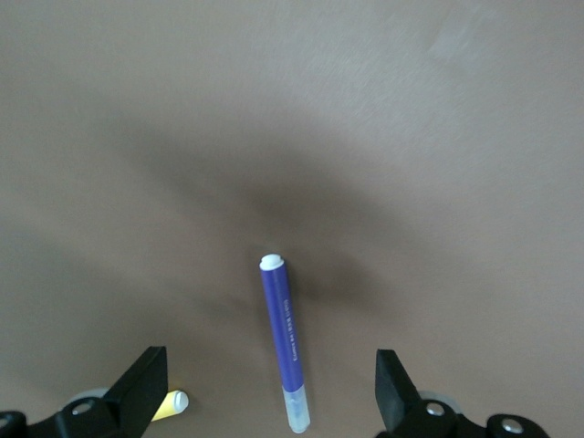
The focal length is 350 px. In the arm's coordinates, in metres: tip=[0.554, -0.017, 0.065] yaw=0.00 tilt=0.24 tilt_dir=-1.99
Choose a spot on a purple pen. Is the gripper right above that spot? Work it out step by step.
Purple pen: at (275, 277)
Going straight down, the gripper lands at: (288, 289)
Offset right in the image: about -0.008 m
Offset up in the image: about 0.010 m
Image right, in the arm's axes = (cos(yaw), sin(yaw)) = (cos(0.00), sin(0.00)) = (1.000, 0.000)
Image up, in the arm's axes = (-sin(yaw), cos(yaw)) = (0.000, 1.000)
Move = offset right * image right + offset up * image up = -0.008 * (1.000, 0.000) + 0.010 * (0.000, 1.000) = (-0.008, 0.010) m
Goal = tip + move = (0.554, -0.017) + (-0.008, 0.010) = (0.546, -0.007) m
Length of the move = sqrt((-0.008)^2 + 0.010^2) = 0.013 m
Lined up (within 0.02 m)? 0.013 < 0.02, so yes
